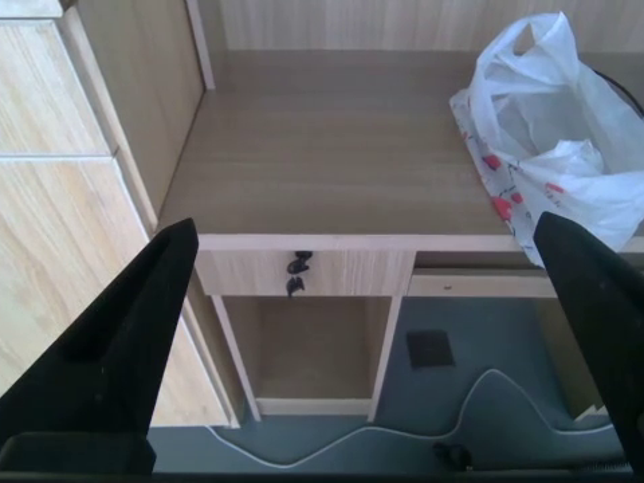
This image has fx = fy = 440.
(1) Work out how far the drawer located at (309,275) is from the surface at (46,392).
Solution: 478 millimetres
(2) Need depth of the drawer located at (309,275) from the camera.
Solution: 548 millimetres
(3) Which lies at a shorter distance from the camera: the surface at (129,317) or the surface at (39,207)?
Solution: the surface at (129,317)
